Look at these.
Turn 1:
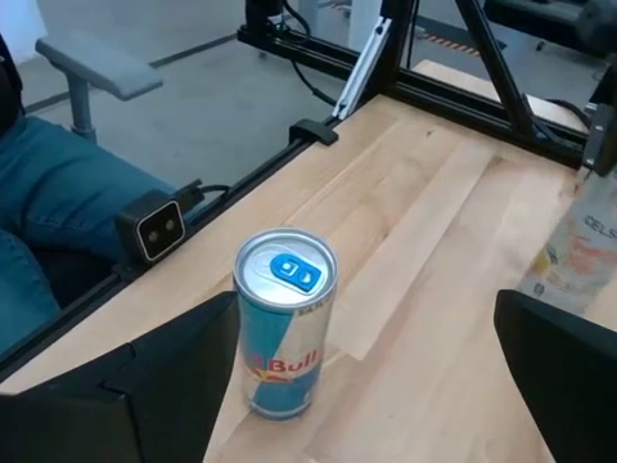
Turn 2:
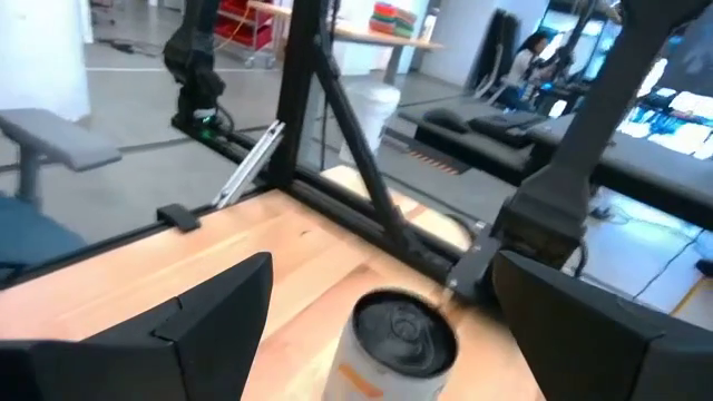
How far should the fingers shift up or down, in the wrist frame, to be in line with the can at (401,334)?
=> Down: 2.6 inches
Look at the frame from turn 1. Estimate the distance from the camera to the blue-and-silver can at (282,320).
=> 8.0 inches
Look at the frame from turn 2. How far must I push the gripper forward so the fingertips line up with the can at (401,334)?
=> 1.8 inches
